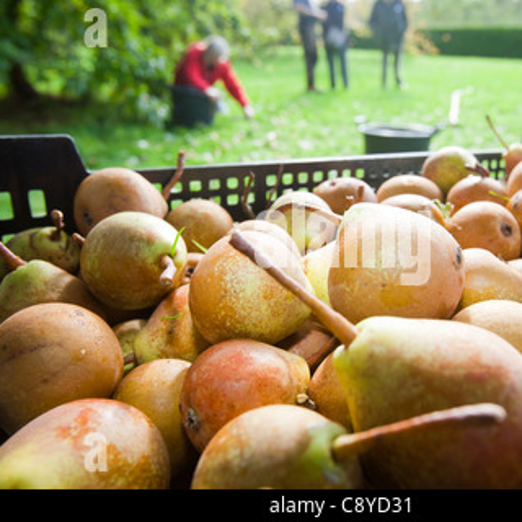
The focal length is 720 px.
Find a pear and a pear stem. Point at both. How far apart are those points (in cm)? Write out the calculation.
Pear: pixel (428, 385), depth ~ 19.4 cm
Pear stem: pixel (416, 423), depth ~ 18.7 cm
Gap in the image plane ~ 0.9 cm
Depth gap = 19.4 - 18.7 = 0.7 cm
Straight-line distance = sqrt(gap in the image plane**2 + depth gap**2) = sqrt(0.9**2 + 0.7**2) = 1.1 cm
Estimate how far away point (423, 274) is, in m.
0.22
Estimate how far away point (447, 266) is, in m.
0.23
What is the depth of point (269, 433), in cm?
19.7
